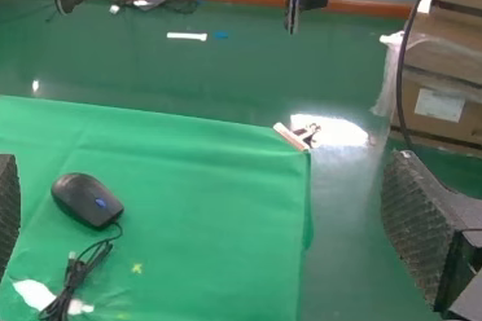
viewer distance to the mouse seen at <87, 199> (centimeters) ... 72
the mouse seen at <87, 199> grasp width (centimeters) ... 6
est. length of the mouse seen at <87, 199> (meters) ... 0.09
